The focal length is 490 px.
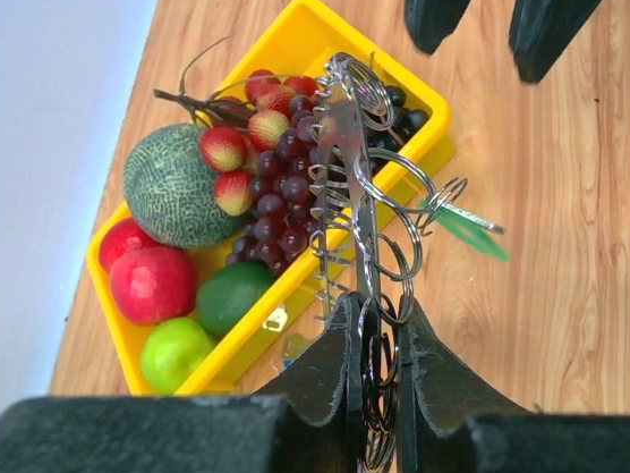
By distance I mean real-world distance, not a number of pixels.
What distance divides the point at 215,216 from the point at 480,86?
26.1cm

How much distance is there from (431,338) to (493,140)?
1.060 ft

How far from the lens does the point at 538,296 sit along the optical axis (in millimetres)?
330

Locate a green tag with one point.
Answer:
[469, 230]

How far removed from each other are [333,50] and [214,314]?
0.989ft

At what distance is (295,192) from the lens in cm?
36.7

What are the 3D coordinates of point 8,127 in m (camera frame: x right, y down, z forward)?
(-0.375, -0.134, 0.666)

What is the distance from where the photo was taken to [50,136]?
0.702 metres

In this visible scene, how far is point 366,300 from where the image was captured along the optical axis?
0.119 metres

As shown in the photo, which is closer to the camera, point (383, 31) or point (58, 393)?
point (383, 31)

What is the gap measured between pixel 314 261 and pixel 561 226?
0.614 feet

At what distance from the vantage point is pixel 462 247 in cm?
37.7

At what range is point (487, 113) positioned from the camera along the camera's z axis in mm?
401

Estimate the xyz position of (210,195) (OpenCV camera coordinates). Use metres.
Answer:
(-0.090, -0.036, 0.450)

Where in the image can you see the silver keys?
(325, 188)

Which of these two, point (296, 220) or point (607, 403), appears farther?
point (296, 220)

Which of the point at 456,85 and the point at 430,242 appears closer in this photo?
the point at 430,242

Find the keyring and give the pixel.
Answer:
[356,188]

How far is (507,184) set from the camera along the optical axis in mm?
371

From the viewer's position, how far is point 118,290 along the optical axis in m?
0.469
